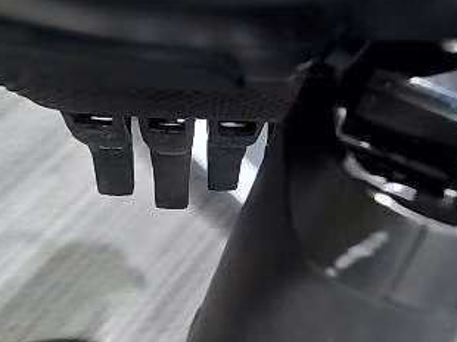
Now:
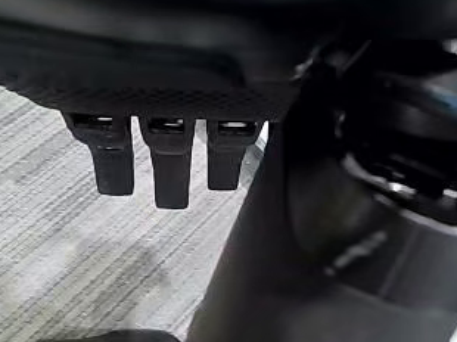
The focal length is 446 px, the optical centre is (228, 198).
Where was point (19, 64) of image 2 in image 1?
on the gripper
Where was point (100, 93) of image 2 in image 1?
on the gripper
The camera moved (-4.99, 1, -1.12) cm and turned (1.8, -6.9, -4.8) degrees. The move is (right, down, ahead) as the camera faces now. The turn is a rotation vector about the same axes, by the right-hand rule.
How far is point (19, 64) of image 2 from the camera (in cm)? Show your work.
In image 1: it moves with the camera, so can't triangulate
Depth by eye ≈ 6.4 cm
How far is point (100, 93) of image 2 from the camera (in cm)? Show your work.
In image 1: it moves with the camera, so can't triangulate
Depth by eye ≈ 7.9 cm
